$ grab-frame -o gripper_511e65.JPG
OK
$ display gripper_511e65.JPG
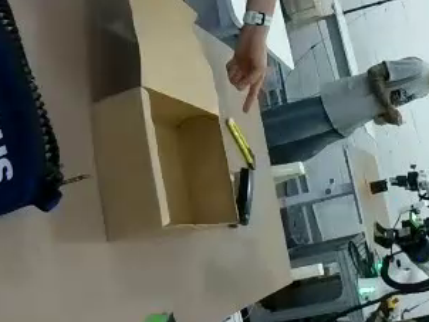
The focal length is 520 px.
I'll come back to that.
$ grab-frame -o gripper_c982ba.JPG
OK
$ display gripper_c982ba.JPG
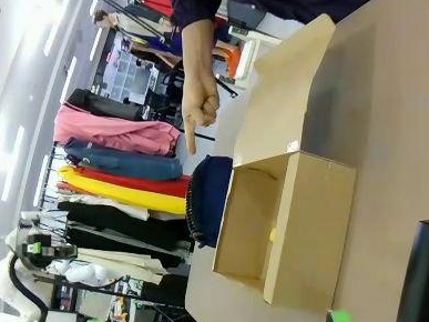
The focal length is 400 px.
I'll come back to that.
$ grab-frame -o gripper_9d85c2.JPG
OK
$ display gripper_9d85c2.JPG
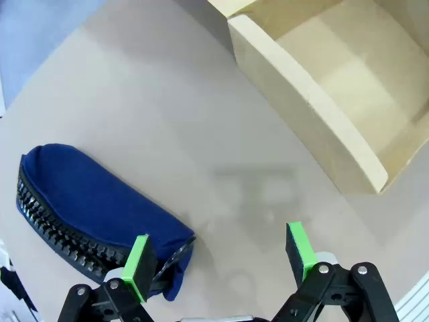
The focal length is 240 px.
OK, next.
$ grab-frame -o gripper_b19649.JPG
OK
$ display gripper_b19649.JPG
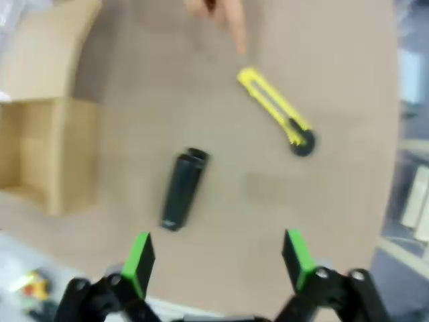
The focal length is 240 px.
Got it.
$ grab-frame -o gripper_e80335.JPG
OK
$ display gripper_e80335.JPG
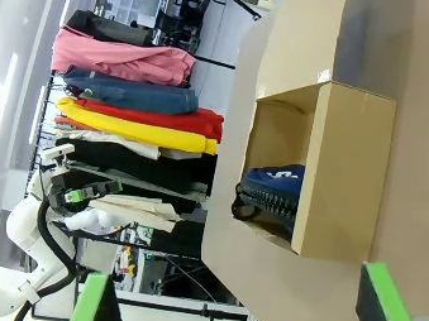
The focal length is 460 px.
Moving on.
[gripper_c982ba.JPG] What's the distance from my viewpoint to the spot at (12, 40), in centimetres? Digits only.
396.7
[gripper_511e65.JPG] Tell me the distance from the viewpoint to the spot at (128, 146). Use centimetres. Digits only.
64.7
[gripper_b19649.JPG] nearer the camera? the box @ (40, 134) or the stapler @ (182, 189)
stapler
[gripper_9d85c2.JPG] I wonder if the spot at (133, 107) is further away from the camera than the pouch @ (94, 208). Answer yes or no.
yes
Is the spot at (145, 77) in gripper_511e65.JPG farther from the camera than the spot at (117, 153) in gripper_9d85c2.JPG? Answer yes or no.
yes
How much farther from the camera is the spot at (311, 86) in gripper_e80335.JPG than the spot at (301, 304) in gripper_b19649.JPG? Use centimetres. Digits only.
42.5
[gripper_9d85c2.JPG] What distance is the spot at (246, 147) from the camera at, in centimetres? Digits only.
25.1
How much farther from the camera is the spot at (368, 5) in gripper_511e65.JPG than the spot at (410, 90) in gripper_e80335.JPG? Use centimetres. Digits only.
384.9
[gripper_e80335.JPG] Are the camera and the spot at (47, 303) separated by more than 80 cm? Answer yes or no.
yes
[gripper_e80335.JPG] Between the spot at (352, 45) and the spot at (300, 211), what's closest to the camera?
spot at (300, 211)
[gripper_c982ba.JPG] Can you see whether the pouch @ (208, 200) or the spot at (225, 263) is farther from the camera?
pouch @ (208, 200)
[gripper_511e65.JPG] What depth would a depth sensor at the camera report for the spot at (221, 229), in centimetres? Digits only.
96.0
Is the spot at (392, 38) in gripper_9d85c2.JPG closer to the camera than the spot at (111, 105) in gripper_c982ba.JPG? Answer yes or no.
yes
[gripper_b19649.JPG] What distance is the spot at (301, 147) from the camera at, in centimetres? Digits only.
31.4
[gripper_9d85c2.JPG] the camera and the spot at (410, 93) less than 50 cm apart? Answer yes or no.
yes
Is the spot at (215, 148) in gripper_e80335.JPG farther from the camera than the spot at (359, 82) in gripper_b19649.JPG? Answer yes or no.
yes
